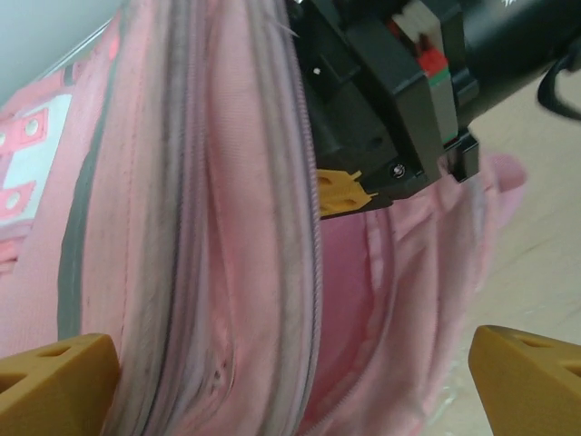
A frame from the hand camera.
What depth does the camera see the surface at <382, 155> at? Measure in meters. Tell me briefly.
The surface at <382, 155> is at a depth of 0.106 m.
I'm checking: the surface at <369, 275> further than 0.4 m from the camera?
No
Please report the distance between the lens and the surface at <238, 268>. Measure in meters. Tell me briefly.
Relative to the camera, the surface at <238, 268> sits at a depth of 0.099 m.
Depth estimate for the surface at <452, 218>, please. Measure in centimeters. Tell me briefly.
Relative to the camera, the surface at <452, 218> sits at a depth of 19.4 cm.
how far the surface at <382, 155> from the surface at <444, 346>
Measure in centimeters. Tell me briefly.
Taking depth into account, the surface at <382, 155> and the surface at <444, 346> are 11.6 cm apart.
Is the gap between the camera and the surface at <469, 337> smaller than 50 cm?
Yes
